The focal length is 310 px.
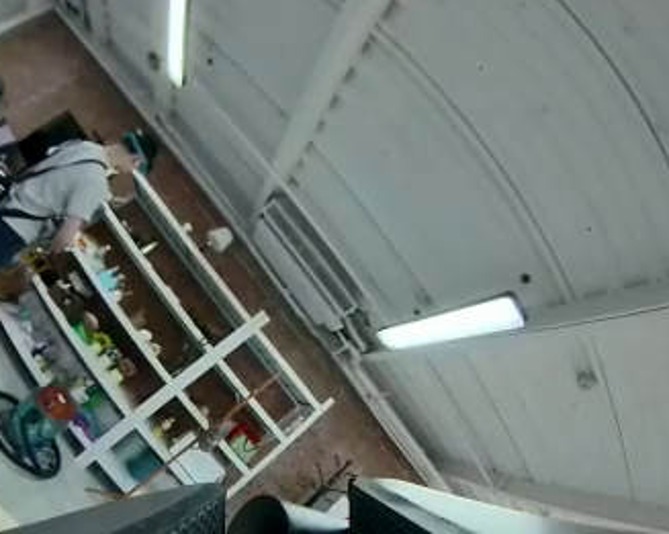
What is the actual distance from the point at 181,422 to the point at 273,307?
5.002ft

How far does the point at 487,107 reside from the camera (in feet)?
4.694

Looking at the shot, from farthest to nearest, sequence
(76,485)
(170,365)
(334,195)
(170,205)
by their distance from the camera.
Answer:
(170,205)
(334,195)
(170,365)
(76,485)

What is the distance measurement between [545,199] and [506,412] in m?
1.772

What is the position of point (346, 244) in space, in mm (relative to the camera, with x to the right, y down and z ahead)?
(108, -198, 2740)

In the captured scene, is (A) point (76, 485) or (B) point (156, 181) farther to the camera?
(B) point (156, 181)

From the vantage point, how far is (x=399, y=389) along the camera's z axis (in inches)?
128.22

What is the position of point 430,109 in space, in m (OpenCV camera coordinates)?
(0.523, -0.854, 1.635)

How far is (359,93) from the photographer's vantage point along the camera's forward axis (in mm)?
1870

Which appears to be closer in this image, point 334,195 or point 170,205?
point 334,195

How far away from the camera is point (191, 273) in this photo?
2.880 meters

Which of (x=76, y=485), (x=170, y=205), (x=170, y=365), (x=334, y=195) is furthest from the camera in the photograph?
(x=170, y=205)

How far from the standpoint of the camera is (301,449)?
9.326ft

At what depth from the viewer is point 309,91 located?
1.862 metres

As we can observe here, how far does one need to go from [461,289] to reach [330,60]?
1.630 m

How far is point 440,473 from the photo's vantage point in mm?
3159

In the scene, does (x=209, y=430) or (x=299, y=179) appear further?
(x=299, y=179)

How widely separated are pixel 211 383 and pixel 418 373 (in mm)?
2018

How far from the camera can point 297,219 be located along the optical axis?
2753 millimetres

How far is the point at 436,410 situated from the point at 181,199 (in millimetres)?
3616

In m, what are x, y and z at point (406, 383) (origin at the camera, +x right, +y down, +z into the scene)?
(0.793, 1.214, 3.114)

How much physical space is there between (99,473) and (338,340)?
255.2cm

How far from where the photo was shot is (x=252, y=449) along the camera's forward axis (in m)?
2.142
